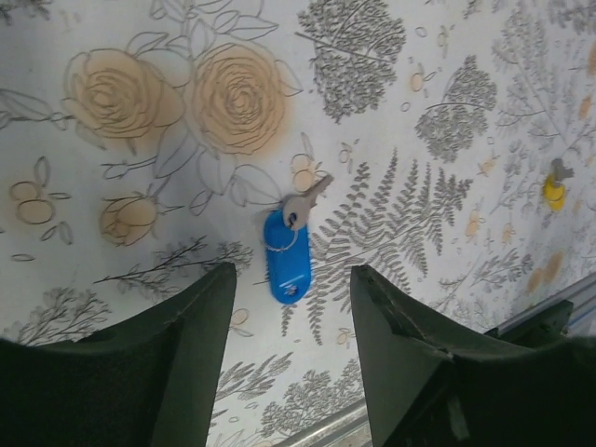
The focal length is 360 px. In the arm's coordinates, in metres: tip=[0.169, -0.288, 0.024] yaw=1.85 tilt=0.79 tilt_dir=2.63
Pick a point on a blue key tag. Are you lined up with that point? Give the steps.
Blue key tag: pixel (289, 253)
Spot straight below the gripper: (273, 262)
Offset right in the image ≈ 0.008 m
Offset up in the image ≈ 0.002 m
Image right, in the arm's axes = (cos(yaw), sin(yaw)) = (cos(1.85), sin(1.85)) = (-0.276, 0.961)
Image up, in the arm's axes = (-sin(yaw), cos(yaw)) = (-0.961, -0.276)
Move = offset right · image right + offset up · image up = 0.008 · (-0.276, 0.961) + 0.002 · (-0.961, -0.276) = (-0.004, 0.007) m
Target = tip + move = (0.169, -0.288) + (-0.004, 0.007) = (0.165, -0.281) m
Distance to move = √((-0.004)² + 0.007²) = 0.008 m
Lined up (within 0.02 m)? 0.008 < 0.02, so yes
